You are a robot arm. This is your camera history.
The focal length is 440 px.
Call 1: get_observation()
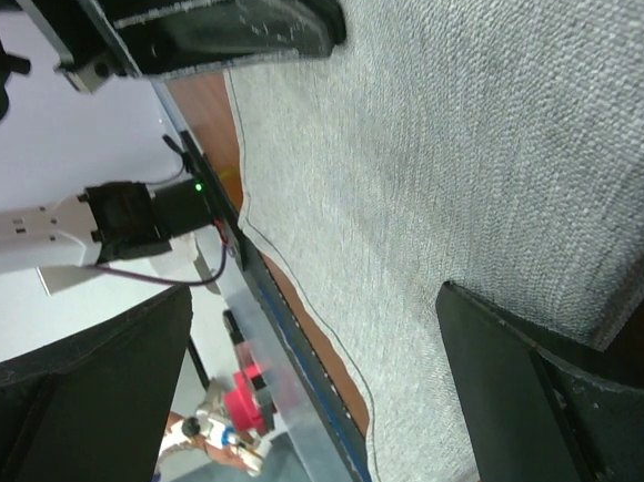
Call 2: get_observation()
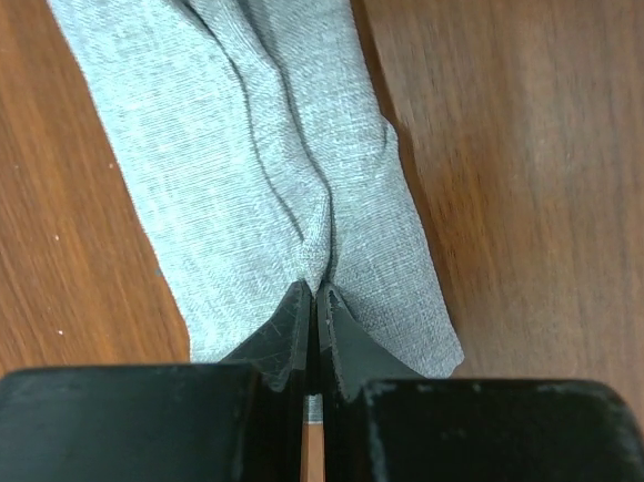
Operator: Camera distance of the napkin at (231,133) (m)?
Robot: 0.139 m
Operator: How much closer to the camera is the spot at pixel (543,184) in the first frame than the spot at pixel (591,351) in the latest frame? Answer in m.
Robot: 0.040 m
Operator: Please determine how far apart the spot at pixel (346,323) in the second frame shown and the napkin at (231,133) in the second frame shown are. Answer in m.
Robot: 0.073 m
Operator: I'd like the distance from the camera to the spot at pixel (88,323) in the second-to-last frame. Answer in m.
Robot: 2.471 m
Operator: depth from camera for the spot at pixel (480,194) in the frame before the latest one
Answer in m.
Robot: 0.118 m
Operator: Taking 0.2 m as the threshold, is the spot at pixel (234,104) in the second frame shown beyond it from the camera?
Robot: no
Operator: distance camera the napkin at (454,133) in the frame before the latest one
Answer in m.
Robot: 0.119 m
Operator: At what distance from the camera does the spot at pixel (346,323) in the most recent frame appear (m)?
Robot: 0.104 m
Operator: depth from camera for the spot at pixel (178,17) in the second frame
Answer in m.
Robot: 0.133 m
